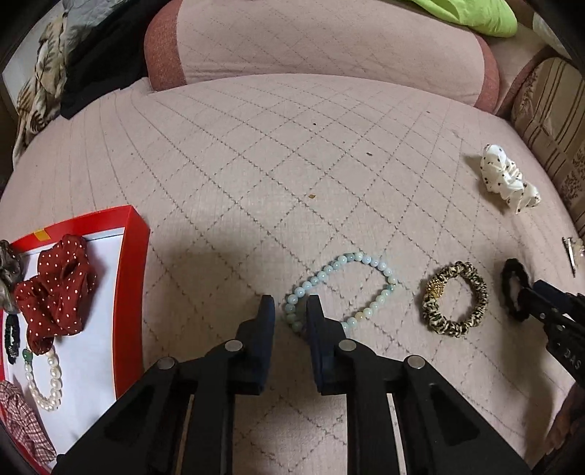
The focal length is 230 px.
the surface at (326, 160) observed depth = 0.178 metres
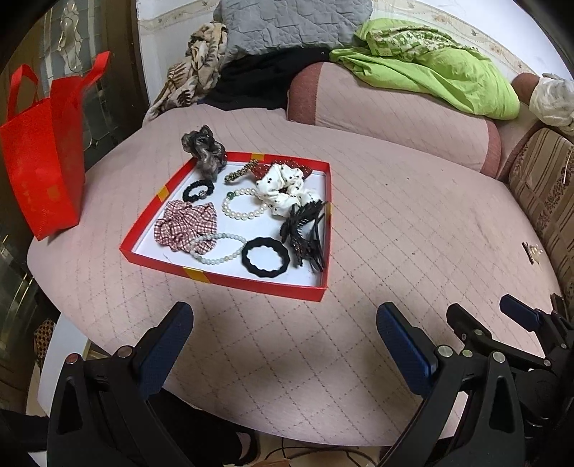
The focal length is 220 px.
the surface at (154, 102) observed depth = 0.667 metres
